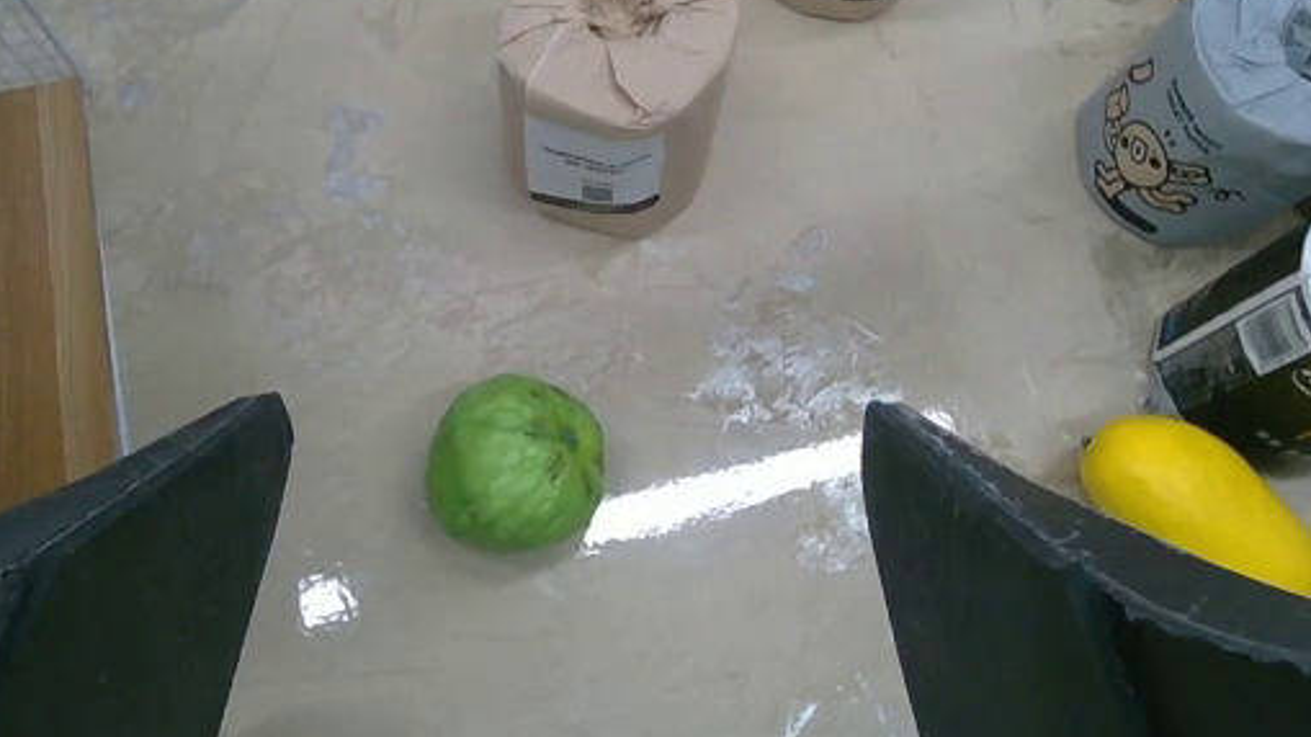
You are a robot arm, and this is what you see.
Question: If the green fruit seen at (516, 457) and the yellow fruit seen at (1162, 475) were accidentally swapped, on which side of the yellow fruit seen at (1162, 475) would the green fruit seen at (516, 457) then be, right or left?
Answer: right

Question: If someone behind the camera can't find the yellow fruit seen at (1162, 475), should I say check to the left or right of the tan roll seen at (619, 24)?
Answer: right

